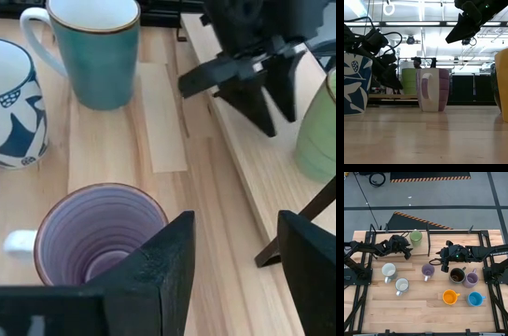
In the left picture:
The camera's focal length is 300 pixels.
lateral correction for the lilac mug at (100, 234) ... left by 4.2 inches
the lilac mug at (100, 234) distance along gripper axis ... 4.9 inches
